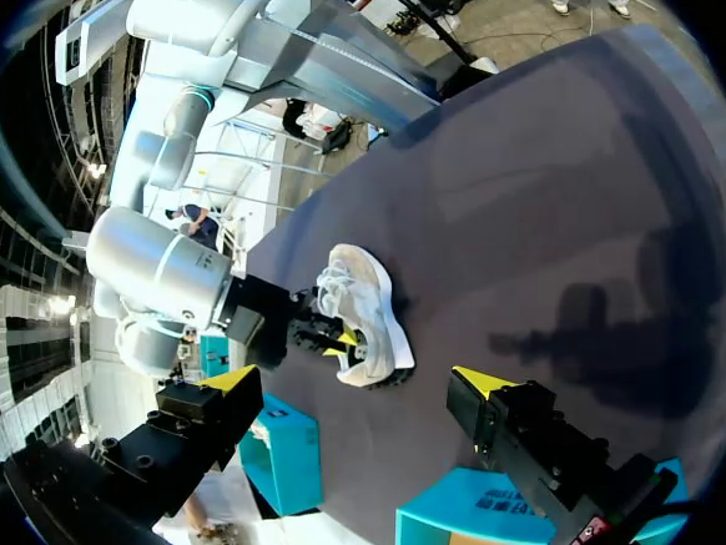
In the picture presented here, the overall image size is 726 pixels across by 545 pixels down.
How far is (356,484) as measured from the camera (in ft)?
1.54

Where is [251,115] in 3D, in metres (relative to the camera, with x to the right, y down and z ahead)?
(-1.377, -1.962, 2.652)

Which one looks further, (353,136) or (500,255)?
(353,136)

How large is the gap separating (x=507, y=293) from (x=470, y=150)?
0.786 feet

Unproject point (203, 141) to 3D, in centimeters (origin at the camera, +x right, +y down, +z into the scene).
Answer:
(-207.7, -172.6, 269.5)

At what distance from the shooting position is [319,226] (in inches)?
27.91

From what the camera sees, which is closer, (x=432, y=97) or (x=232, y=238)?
(x=432, y=97)

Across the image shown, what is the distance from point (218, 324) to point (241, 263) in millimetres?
3459

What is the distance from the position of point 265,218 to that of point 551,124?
3.10 m

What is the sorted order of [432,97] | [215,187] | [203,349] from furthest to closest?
[215,187] → [203,349] → [432,97]

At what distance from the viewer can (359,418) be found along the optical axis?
496mm

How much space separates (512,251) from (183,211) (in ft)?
12.60

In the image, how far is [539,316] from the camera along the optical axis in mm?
280

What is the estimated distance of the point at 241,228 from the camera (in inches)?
149.41

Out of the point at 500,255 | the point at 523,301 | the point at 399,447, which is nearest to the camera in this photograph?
the point at 523,301

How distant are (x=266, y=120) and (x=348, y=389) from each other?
3.36 metres

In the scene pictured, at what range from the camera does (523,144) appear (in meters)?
0.31

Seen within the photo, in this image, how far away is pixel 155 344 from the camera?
28.6 centimetres

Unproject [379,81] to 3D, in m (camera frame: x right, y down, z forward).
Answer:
(0.056, -0.580, 0.649)

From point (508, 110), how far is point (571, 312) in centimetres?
32.3

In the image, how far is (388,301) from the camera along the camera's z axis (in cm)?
45.2

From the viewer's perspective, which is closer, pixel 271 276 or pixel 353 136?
pixel 271 276

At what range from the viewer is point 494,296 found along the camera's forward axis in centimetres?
33.3
